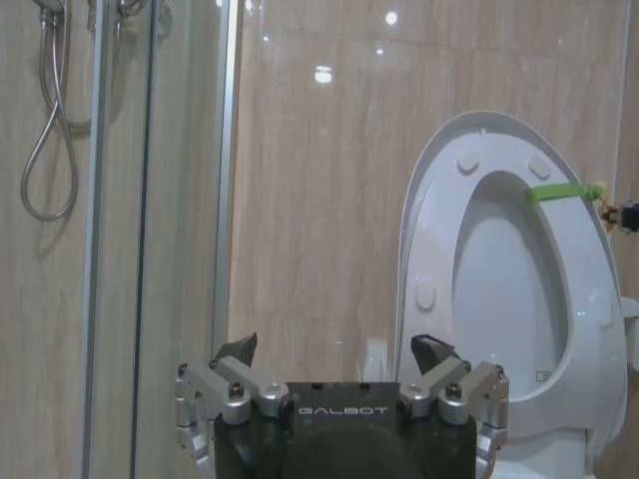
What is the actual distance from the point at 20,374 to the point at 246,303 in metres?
0.63

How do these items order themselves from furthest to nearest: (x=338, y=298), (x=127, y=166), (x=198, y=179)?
(x=338, y=298) → (x=198, y=179) → (x=127, y=166)

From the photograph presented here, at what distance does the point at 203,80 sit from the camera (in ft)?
2.42

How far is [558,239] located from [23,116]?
1.32 meters

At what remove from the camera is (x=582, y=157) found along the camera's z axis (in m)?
0.90

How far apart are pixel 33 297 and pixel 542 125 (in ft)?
4.78

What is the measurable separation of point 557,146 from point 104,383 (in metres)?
1.11

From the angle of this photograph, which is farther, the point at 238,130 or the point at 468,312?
the point at 238,130

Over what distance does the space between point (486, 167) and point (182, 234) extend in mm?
615

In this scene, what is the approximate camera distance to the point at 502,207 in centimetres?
64.5

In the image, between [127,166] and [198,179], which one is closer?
[127,166]

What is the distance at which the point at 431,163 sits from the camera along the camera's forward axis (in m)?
0.66

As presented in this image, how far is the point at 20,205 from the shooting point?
2.940 ft

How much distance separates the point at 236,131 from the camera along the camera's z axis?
883 millimetres

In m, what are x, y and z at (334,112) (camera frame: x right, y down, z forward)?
(0.041, -0.270, 0.903)

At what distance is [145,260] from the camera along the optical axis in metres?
0.46

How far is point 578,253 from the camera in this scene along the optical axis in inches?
22.45

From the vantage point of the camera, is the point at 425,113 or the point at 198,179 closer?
the point at 198,179

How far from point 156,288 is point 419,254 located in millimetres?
459

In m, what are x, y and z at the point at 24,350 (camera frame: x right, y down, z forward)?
(-0.803, 0.225, 0.883)

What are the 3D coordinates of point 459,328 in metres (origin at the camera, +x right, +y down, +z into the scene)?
(0.267, 0.125, 0.615)

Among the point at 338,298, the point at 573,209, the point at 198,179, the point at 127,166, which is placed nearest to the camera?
the point at 127,166

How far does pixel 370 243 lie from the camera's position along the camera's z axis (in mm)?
886
